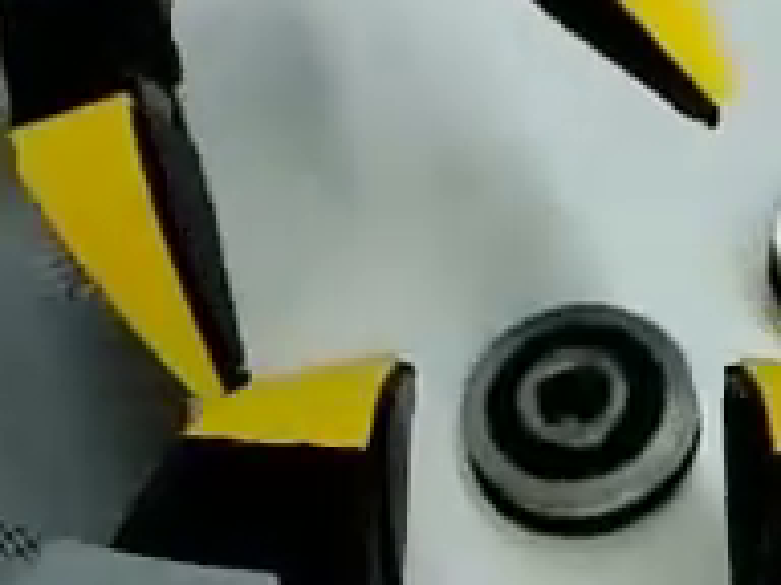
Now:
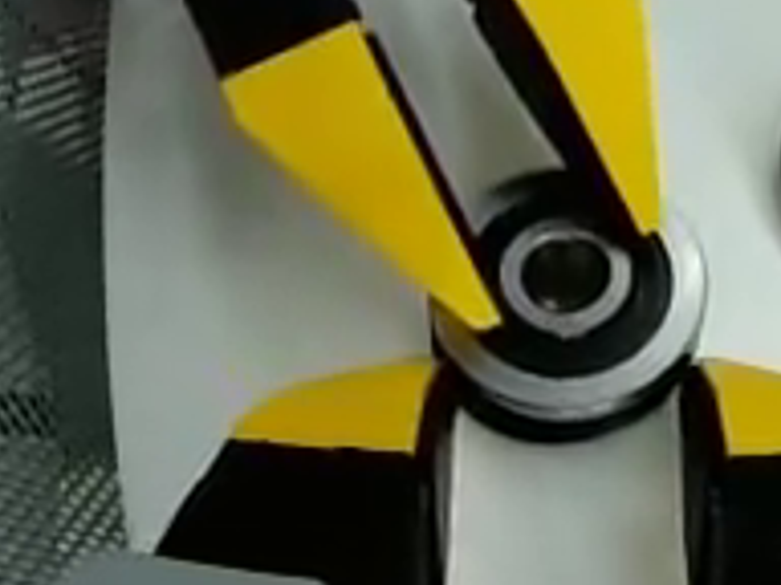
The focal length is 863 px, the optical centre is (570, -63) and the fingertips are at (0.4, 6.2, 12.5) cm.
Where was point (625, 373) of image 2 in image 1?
[637, 468]
